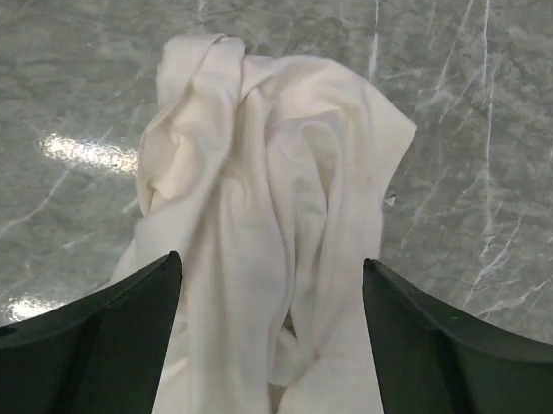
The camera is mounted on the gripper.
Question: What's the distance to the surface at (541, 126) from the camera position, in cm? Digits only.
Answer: 32.7

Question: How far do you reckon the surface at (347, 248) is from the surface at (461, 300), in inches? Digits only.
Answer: 4.7

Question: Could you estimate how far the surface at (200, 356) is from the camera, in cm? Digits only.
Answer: 24.9

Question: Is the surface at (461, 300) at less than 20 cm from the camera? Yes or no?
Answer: no

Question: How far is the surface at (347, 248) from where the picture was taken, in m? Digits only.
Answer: 0.279

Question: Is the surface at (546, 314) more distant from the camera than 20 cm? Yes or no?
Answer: yes

